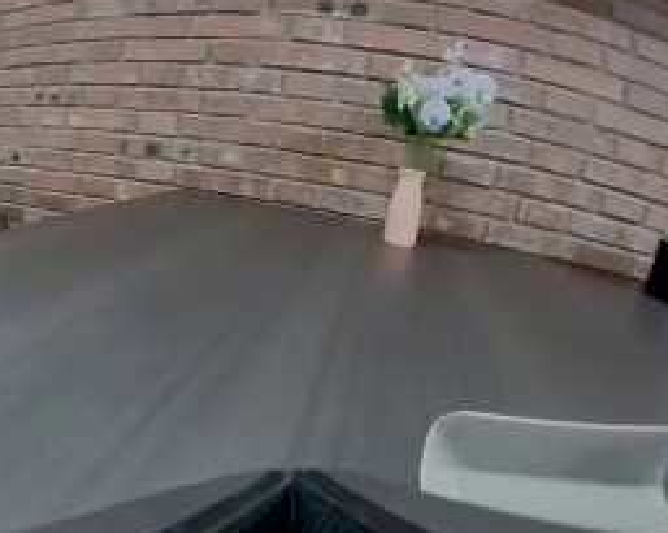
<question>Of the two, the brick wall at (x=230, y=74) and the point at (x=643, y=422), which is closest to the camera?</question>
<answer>The point at (x=643, y=422).</answer>
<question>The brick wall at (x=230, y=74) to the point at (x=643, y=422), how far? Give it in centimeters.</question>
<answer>92.2 cm.</answer>
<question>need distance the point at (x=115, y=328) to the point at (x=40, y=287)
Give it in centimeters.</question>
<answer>11.6 cm.</answer>
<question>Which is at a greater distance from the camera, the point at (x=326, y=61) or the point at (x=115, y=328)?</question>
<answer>The point at (x=326, y=61).</answer>
